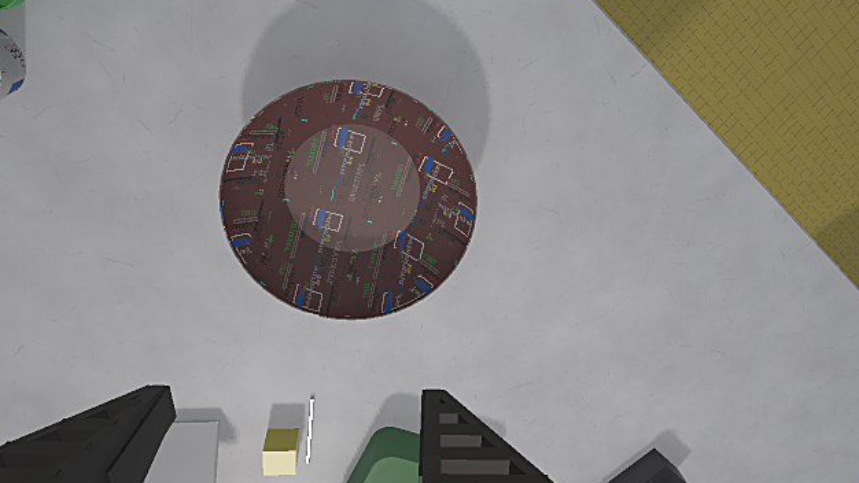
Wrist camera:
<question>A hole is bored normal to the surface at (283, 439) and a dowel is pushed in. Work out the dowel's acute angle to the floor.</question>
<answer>0°.</answer>
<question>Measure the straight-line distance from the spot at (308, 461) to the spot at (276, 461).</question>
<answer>4 centimeters.</answer>
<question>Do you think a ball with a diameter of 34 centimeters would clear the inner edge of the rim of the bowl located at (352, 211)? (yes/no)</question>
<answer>No.</answer>
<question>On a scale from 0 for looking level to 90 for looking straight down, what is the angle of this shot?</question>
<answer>66°.</answer>
